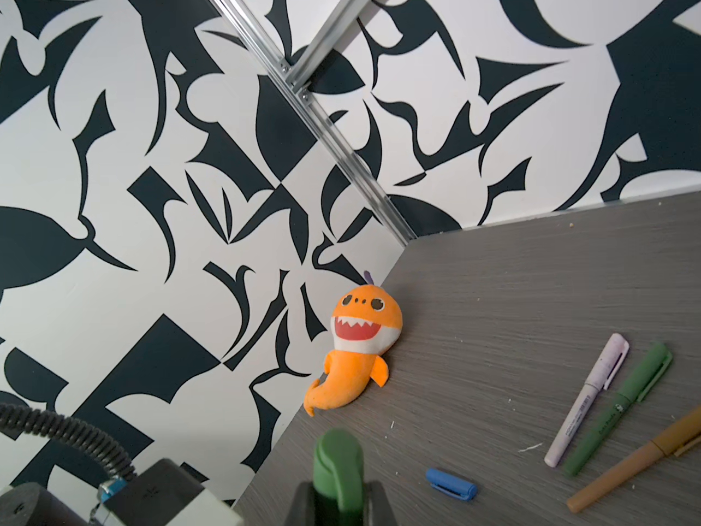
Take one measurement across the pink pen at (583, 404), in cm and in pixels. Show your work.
Physical span ≈ 13.6 cm
Edges: (548, 465), (623, 338)
Span in the image = √((623 − 548)² + (465 − 338)²) = 147 px
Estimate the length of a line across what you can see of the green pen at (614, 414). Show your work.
Physical span ≈ 13.5 cm
Edges: (570, 474), (666, 346)
Span in the image = √((666 − 570)² + (474 − 346)²) = 160 px
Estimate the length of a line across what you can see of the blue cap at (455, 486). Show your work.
Physical span ≈ 5.3 cm
Edges: (426, 475), (475, 495)
Span in the image = √((475 − 426)² + (495 − 475)²) = 53 px
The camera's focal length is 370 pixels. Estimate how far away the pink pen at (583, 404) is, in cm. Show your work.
Distance = focal length × physical span ÷ span in the image = 370 × 13.6 ÷ 147 = 34.2 cm
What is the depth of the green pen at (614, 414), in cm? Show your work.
Distance = focal length × physical span ÷ span in the image = 370 × 13.5 ÷ 160 = 31.2 cm
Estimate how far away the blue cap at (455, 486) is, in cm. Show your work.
Distance = focal length × physical span ÷ span in the image = 370 × 5.3 ÷ 53 = 37.0 cm
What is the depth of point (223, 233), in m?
0.701
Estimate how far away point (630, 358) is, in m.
0.346
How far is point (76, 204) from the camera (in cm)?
58.9
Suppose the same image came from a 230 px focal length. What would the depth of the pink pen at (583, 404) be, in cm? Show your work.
Distance = focal length × physical span ÷ span in the image = 230 × 13.6 ÷ 147 = 21.3 cm
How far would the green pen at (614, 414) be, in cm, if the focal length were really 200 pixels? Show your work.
Distance = focal length × physical span ÷ span in the image = 200 × 13.5 ÷ 160 = 16.9 cm
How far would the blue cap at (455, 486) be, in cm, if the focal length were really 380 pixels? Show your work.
Distance = focal length × physical span ÷ span in the image = 380 × 5.3 ÷ 53 = 38.0 cm
